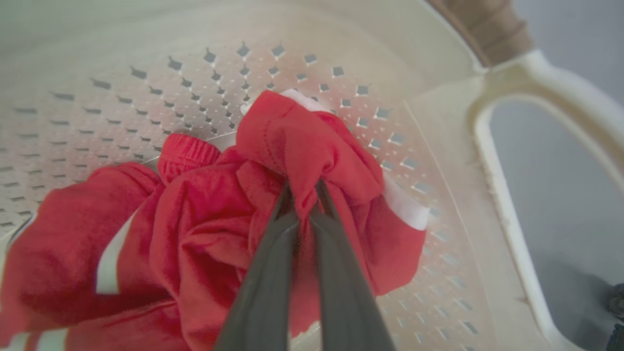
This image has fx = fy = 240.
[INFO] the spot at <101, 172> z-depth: 14.5 centimeters
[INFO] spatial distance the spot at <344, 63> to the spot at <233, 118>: 8.3 centimeters
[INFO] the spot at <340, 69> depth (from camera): 10.6 centimeters
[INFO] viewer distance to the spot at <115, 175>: 14.5 centimeters
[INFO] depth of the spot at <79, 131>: 10.7 centimeters
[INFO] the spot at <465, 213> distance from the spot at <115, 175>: 19.3 centimeters
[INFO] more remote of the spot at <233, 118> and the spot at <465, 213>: the spot at <233, 118>
